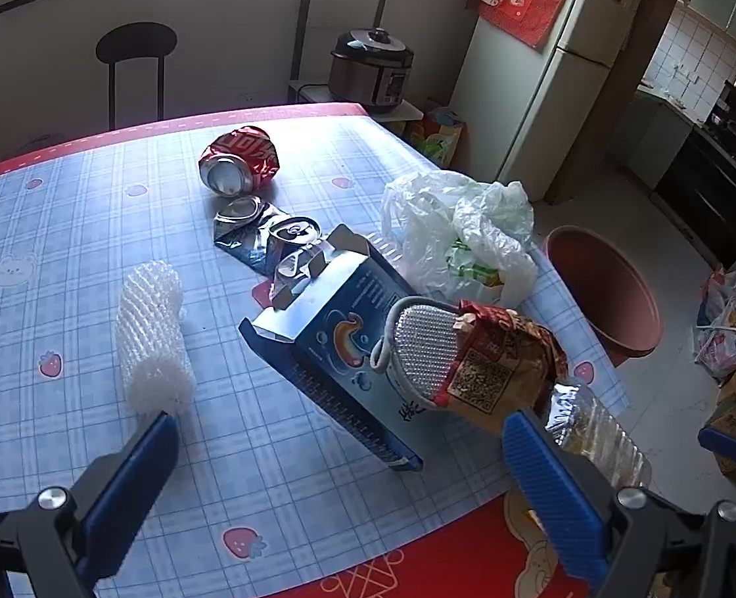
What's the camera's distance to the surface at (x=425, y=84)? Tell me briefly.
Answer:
Depth: 1.79 meters.
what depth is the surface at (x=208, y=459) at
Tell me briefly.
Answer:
Maybe 0.28 meters.
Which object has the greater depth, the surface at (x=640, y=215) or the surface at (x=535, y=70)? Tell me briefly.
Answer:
The surface at (x=640, y=215) sits farther back.
